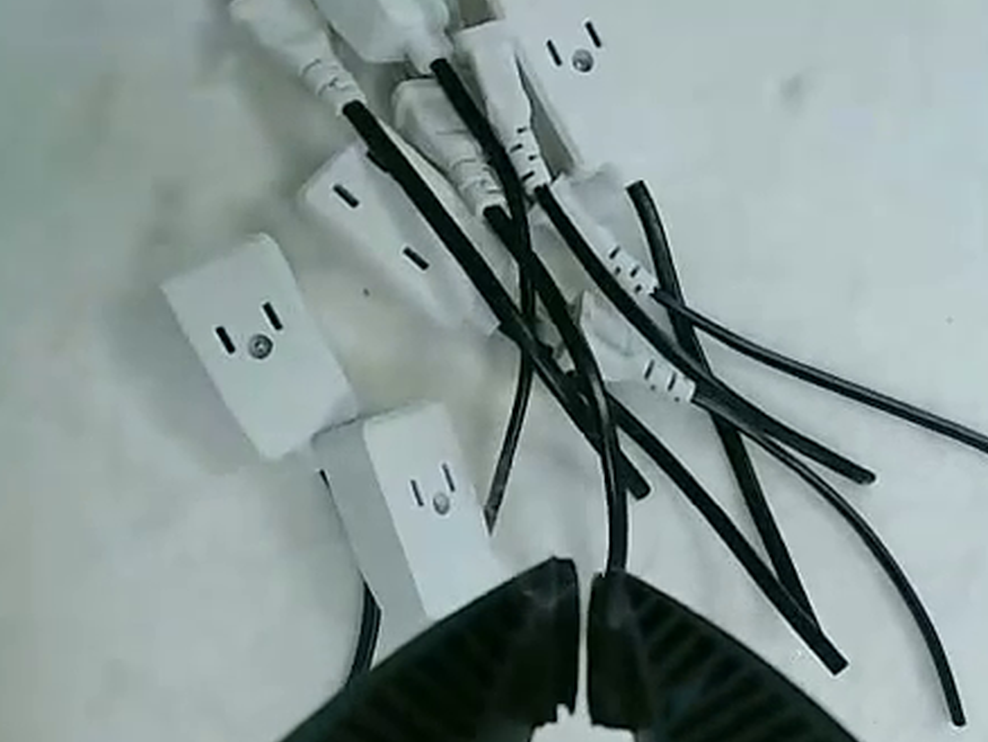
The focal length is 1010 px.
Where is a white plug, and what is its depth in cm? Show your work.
Location: (398, 474)
Endpoints: (352, 544), (479, 503)
Apparent span = sqrt((479 - 352)^2 + (544 - 503)^2) = 133 px
Actual span ≈ 3.1 cm
Distance from the camera = focal length * actual span / apparent span = 1010 * 3.1 / 133 = 23.5 cm
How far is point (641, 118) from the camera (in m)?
0.277
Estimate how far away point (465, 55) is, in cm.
25.1
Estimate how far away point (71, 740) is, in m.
0.236
